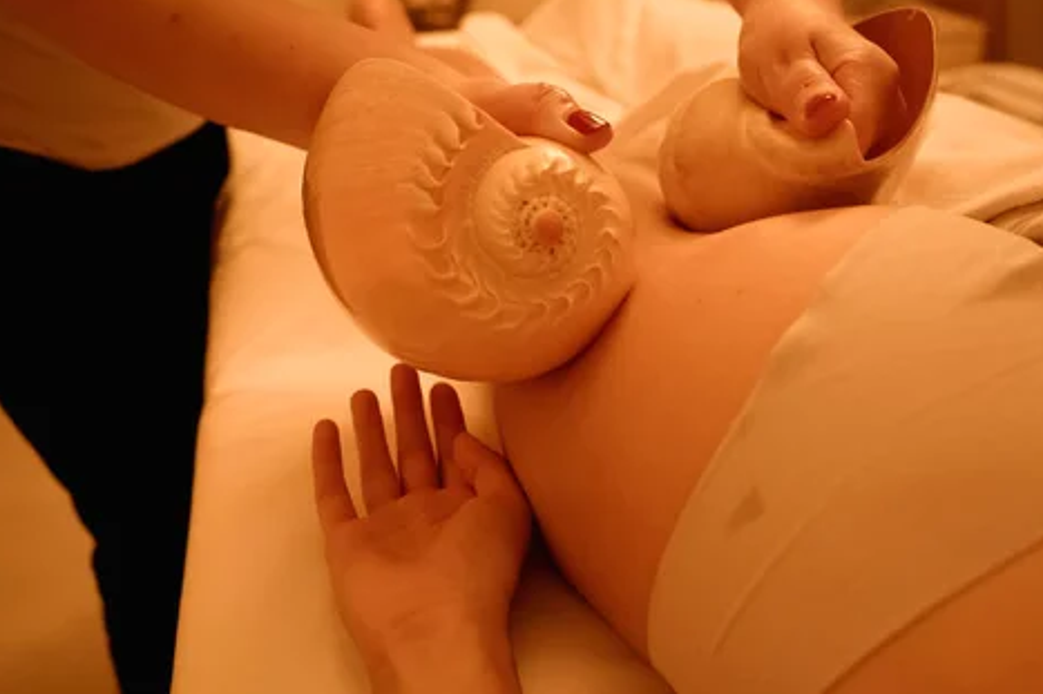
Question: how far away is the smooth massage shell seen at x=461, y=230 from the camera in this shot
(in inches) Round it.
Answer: 31 inches

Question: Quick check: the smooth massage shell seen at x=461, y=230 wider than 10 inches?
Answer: No

